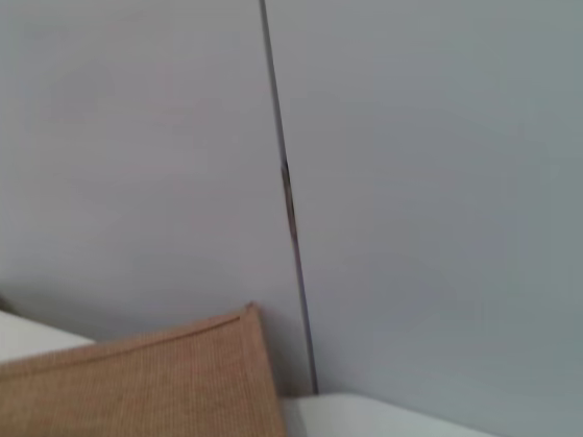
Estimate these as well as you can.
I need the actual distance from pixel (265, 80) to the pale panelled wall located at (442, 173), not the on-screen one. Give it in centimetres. 11.1
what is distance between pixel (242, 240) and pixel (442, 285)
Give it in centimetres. 13.6
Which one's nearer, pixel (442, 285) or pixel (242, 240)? pixel (442, 285)
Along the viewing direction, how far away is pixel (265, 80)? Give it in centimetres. 35.5
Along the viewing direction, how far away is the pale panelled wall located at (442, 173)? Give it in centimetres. 33.1
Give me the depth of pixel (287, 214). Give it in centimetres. 38.9
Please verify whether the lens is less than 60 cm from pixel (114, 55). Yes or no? Yes
